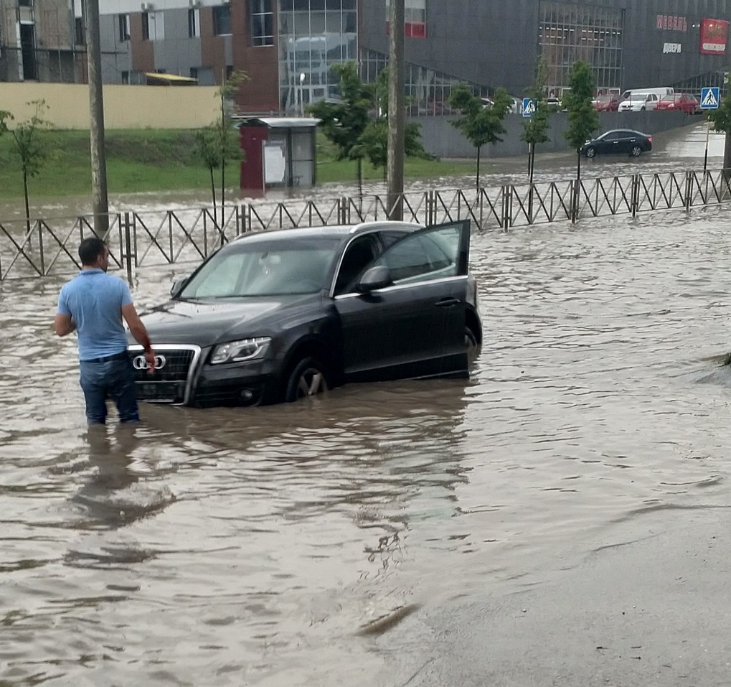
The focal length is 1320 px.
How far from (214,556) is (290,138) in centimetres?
3784

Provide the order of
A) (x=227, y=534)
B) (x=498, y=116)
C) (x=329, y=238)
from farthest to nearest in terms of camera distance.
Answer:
(x=498, y=116)
(x=329, y=238)
(x=227, y=534)

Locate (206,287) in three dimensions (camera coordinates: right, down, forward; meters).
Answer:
(-1.34, -0.47, 11.12)

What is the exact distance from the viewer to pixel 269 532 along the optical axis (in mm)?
7080

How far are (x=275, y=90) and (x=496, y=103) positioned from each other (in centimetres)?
3404

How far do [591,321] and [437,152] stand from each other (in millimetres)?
53914

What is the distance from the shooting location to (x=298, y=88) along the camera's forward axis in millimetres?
75431

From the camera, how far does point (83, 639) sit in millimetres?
5517

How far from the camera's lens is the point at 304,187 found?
4432 centimetres

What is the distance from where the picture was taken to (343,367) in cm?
1071

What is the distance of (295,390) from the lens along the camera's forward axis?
10.2 meters

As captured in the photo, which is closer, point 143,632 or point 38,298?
point 143,632

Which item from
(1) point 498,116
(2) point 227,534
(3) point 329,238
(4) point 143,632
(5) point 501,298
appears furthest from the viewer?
(1) point 498,116

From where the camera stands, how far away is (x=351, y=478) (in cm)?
819

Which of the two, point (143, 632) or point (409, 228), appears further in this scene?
point (409, 228)

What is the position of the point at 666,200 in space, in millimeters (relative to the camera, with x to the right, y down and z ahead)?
(7906, -3749, 34954)

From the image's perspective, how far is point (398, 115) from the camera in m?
22.8

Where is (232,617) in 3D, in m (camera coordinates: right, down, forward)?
(-0.59, 1.20, 5.76)

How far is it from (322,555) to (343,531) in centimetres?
44

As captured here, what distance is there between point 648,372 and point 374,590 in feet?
20.9

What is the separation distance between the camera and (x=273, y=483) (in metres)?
8.11

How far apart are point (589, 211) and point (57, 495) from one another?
88.4 feet
